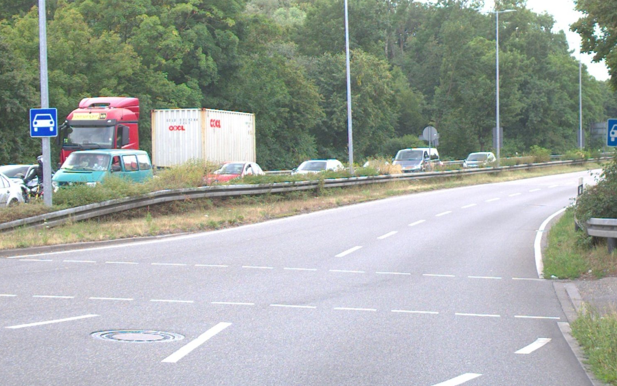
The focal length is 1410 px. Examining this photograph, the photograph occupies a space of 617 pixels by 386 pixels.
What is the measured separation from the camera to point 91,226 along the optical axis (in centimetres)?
2959

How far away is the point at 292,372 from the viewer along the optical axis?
11.0 metres

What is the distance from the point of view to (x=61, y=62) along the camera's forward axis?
248ft

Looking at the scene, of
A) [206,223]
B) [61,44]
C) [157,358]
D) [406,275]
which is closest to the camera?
[157,358]

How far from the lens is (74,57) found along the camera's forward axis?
74.4 meters

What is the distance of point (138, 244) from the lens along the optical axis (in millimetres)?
25936

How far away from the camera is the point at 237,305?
16016 millimetres

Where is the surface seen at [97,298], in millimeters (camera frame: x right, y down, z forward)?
(-2455, 1213, 16489)

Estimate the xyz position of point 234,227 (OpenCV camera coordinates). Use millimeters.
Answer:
(-1680, 791, 32376)

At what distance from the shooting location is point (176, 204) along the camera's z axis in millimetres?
36613

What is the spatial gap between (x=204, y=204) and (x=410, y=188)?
22.0m

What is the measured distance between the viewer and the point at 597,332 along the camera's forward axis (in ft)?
41.7

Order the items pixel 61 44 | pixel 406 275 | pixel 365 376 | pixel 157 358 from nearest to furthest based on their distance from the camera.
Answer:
pixel 365 376
pixel 157 358
pixel 406 275
pixel 61 44

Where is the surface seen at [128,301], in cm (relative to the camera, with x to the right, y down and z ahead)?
(-205, 122, 1606)

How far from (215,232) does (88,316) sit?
16.1 m

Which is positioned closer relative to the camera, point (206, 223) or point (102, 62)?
point (206, 223)

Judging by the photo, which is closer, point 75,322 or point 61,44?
point 75,322

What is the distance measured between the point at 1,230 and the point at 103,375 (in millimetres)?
17017

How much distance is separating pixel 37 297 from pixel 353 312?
370 cm

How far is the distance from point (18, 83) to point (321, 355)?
54.7 m

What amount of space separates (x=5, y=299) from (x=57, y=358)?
4.75 m

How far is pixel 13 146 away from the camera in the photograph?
212 ft
